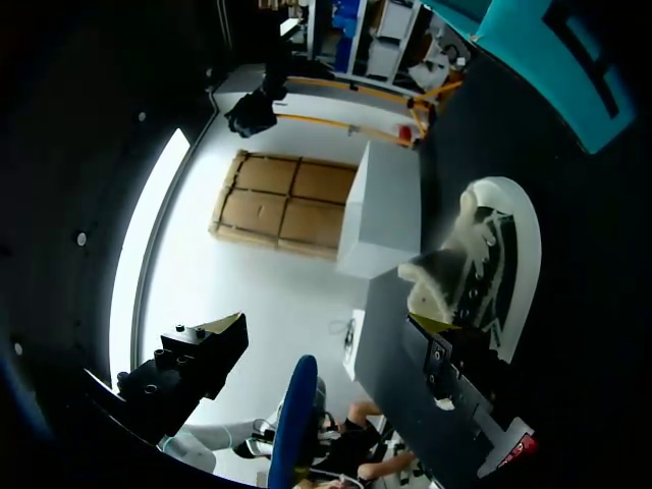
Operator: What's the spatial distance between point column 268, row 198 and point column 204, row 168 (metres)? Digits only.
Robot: 0.88
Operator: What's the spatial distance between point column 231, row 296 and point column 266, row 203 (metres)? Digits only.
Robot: 0.77
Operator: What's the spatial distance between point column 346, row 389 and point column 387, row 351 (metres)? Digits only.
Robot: 1.28
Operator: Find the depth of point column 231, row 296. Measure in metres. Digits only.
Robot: 1.51
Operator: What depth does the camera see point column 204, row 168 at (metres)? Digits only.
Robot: 1.81
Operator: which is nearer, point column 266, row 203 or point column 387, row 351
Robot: point column 387, row 351
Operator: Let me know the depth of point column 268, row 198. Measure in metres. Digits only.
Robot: 1.62
